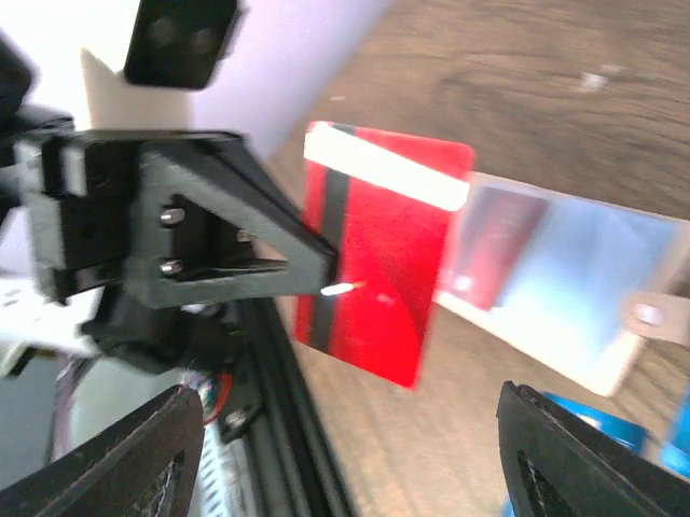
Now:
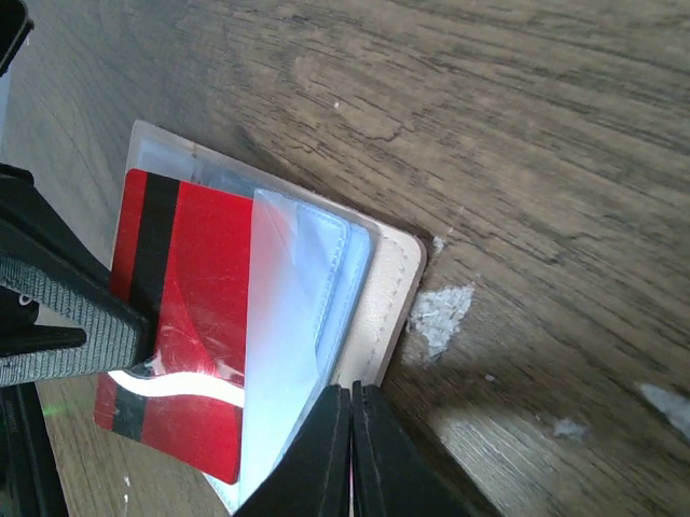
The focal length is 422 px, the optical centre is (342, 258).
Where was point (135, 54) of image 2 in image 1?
[478, 131]
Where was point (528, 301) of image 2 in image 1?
out of view
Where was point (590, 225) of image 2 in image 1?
out of view
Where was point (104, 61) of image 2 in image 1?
[439, 128]
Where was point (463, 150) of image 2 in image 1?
out of view
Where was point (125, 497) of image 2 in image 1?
hidden
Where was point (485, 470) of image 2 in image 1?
out of view
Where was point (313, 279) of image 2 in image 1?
[640, 252]
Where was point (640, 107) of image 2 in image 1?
out of view
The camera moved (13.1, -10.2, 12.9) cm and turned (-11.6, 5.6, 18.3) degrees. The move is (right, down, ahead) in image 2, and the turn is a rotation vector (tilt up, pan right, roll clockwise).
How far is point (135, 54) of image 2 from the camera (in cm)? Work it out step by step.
Match in image 1: (478, 131)
Lens distortion: small
With the camera's turn undone = (478, 131) rotated by (11.6, -5.6, -18.3) degrees = (381, 2)
Shift in x = 381 - 135 = 246 px
Pixels from centre = 381 - 342 = 39 px
Depth = (focal length * move right - pixels from centre * move ahead) / shift = (422 * 13.1 - 39 * 12.9) / 246 = (5528.2 - 503.1) / 246 = 5025.1 / 246 = 20.4 cm
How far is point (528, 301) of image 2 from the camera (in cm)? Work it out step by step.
Match in image 1: out of view, so can't triangulate
Depth by eye: about 7.6 cm
